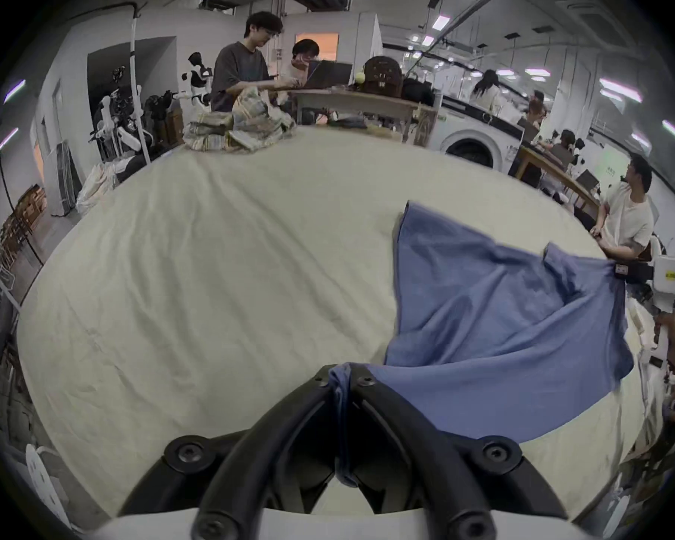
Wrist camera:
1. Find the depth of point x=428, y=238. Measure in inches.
around 10.8 in
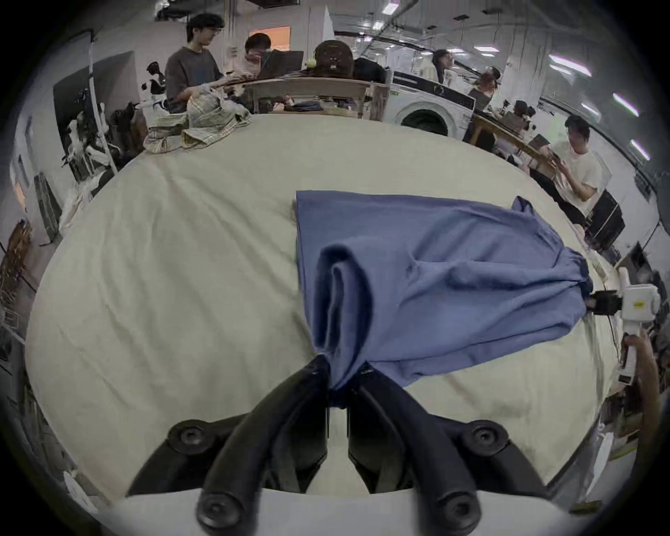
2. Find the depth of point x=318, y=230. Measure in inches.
around 8.1 in
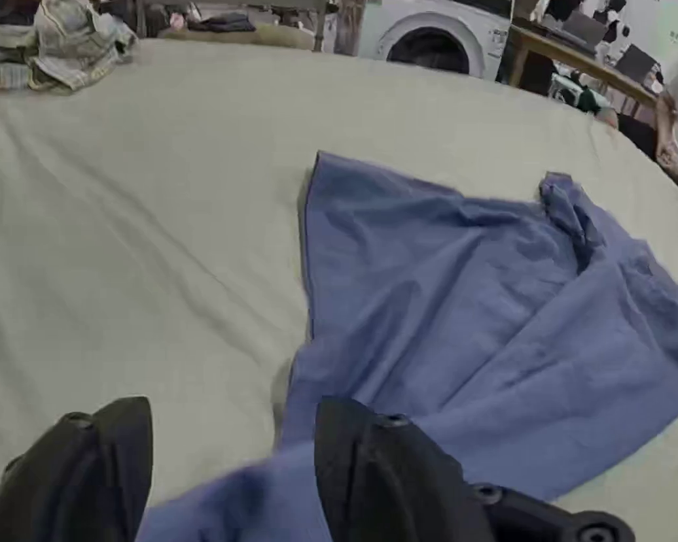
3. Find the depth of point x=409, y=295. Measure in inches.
around 11.0 in
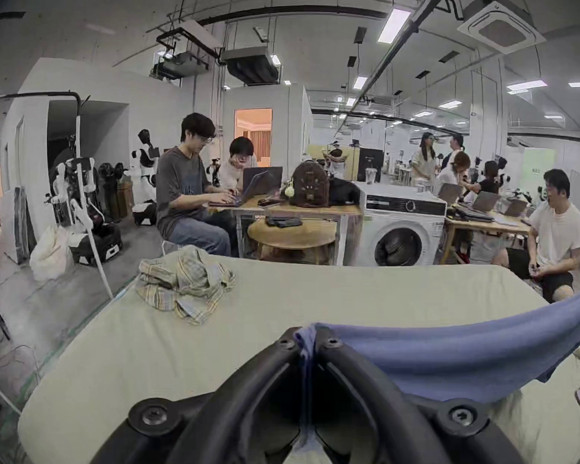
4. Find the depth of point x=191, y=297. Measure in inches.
around 24.9 in
